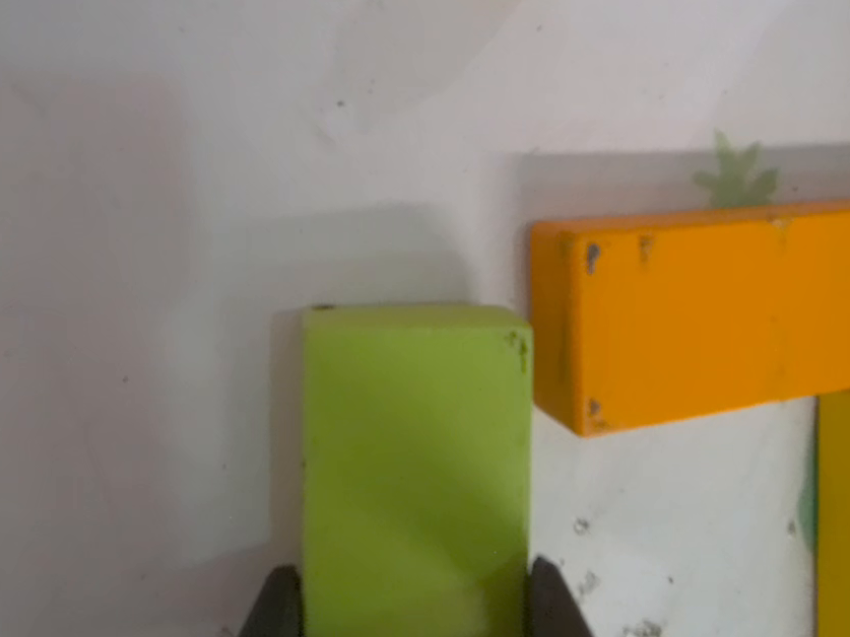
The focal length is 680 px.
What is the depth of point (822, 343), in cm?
11.0
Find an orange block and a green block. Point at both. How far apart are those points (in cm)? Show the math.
Orange block: pixel (688, 310), depth ≈ 10.1 cm
Green block: pixel (416, 374), depth ≈ 8.8 cm
Offset across the image ≈ 4.1 cm
Depth offset = 10.1 − 8.8 = 1.3 cm
Straight-line distance = √(offset across the image² + depth offset²) = √(4.1² + 1.3²) = 4.3 cm
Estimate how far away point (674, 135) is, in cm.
11.5
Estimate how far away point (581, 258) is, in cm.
9.6
